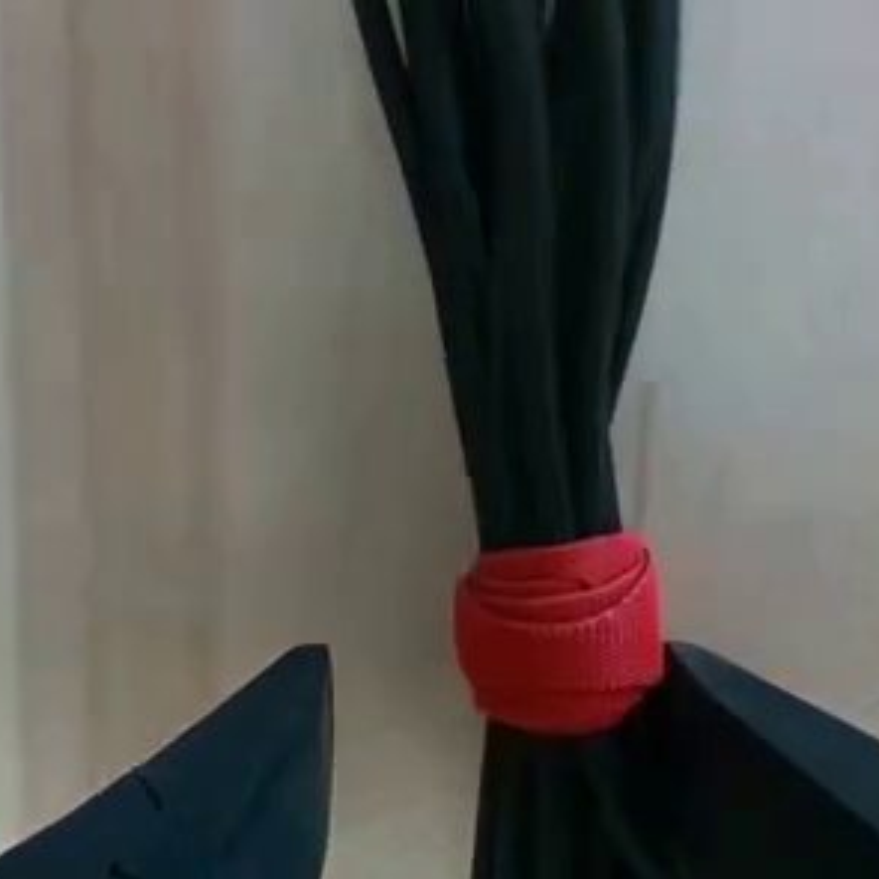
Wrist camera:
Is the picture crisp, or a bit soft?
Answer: It's a bit soft and blurry, with little fine detail.
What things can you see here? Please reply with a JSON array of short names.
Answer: ["black cables", "red strap", "gripper fingers", "pale wood-look surface"]
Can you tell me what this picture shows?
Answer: A bundle of black cables held together by a red strap lies on a pale wood-look surface, with dark gripper fingers on either side.
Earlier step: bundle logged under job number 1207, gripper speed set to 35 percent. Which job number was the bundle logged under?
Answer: Job number 1207
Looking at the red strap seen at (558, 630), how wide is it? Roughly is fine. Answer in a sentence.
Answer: The physical width of the red strap seen at (558, 630) comes out to 22 millimeters.
